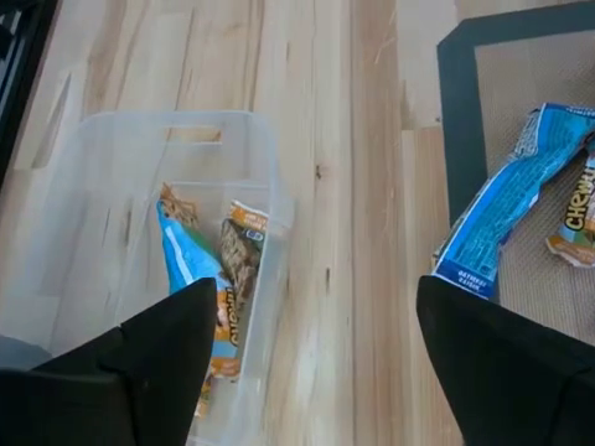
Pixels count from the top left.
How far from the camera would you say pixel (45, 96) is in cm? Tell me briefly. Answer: 39.2 cm.
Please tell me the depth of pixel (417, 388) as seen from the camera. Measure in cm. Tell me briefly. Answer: Estimated at 22.8 cm.
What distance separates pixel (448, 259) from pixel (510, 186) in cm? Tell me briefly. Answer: I'd say 5.3 cm.
